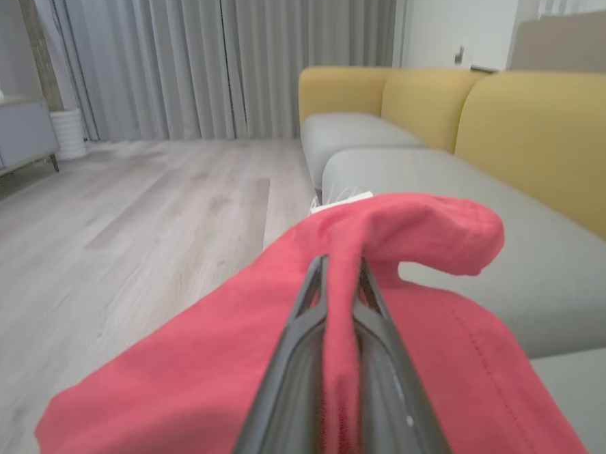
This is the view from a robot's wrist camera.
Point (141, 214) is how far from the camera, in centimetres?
172.7 cm
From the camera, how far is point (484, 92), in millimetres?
1253 mm
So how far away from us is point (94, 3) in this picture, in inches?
114.1 in
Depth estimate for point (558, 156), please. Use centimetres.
86.4 cm
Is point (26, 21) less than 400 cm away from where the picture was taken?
Yes
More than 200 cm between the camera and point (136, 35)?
Yes
